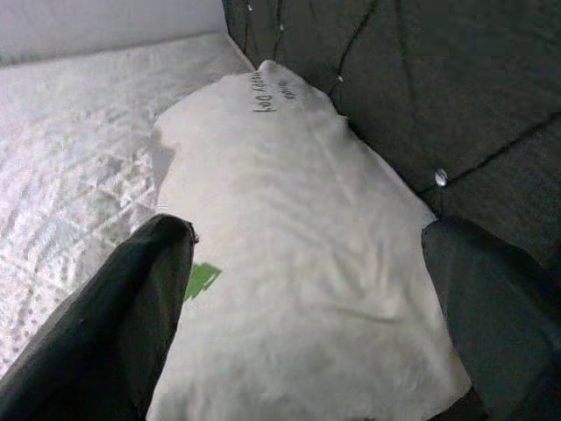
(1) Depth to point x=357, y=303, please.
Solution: about 306 mm
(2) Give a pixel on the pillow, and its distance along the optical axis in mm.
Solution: x=298, y=220, 354 mm
